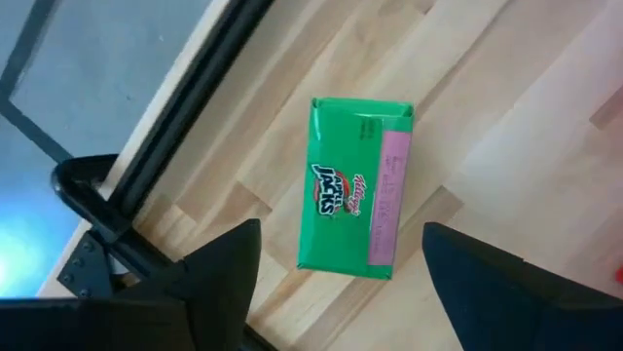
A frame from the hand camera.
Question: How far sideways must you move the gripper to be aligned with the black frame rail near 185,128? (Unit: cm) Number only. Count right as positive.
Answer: -11.6

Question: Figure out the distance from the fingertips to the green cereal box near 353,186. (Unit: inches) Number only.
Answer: 0.8

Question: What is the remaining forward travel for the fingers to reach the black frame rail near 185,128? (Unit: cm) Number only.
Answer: 16.0

